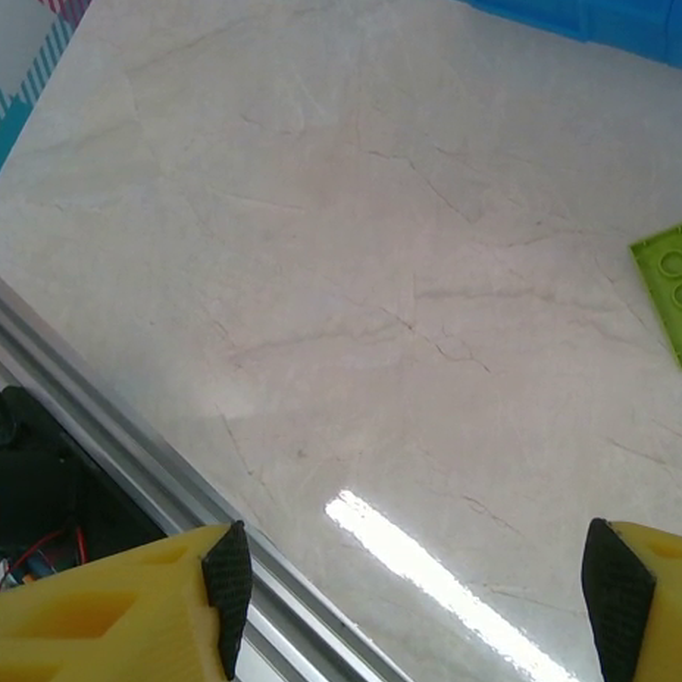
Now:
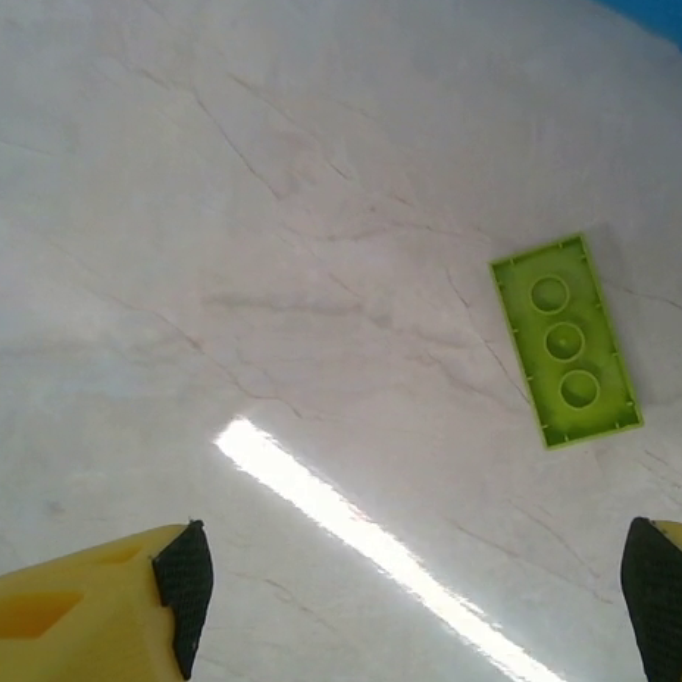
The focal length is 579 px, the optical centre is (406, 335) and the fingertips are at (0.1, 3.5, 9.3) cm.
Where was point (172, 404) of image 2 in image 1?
[391, 371]
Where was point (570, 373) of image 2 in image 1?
out of view
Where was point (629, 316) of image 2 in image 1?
out of view
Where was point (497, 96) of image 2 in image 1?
[625, 141]
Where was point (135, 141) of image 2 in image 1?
[367, 195]
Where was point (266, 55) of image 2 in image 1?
[459, 132]
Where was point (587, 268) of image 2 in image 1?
out of view
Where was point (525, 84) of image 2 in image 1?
[644, 131]
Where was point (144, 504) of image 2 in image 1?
[368, 446]
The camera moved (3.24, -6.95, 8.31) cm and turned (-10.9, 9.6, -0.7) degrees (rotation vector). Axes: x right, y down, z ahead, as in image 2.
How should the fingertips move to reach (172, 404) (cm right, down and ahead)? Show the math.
Same point in image 1: (391, 371)
Lens distortion: small
With the camera's turn undone = (391, 371) rotated by (10.9, -9.6, 0.7) degrees = (292, 259)
Parallax in y = 259 − 404 = -145 px
Pixels from centre = 259 − 335 = -76 px
Depth = (focal length × move down − pixels from centre × move ahead) ÷ parallax = (579 × (-6.95) − (-76) × 8.31) ÷ (-145) = (-4024.05 − (-631.56)) ÷ (-145) = -3392.49 ÷ (-145) = 23.4 cm
Right of the camera = (x − centre x) × depth ÷ focal length = (172 − 406) × 23.4 ÷ 579 = -9.5 cm
Down from the camera = (y − centre y) × depth ÷ focal length = (404 − 335) × 23.4 ÷ 579 = 2.8 cm
From the fingertips = (right, down, depth) − fingertips = (-9.5, 2.8, 23.4) − (0.1, 3.5, 9.3) = (-9.6, -0.7, 14.1) cm
Would the fingertips close on that exact spot? no
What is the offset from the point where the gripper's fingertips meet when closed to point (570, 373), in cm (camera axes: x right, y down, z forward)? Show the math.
Same point in image 1: out of view, so can't triangulate
Estimated depth ≈ 18.4 cm
Right of the camera = (x − centre x) × depth ÷ focal length = (570 − 406) × 18.4 ÷ 579 = 5.2 cm
Down from the camera = (y − centre y) × depth ÷ focal length = (373 − 335) × 18.4 ÷ 579 = 1.2 cm
From the fingertips = (right, down, depth) − fingertips = (5.2, 1.2, 18.4) − (0.1, 3.5, 9.3) = (5.1, -2.3, 9.1) cm
Would the fingertips close on that exact spot? no
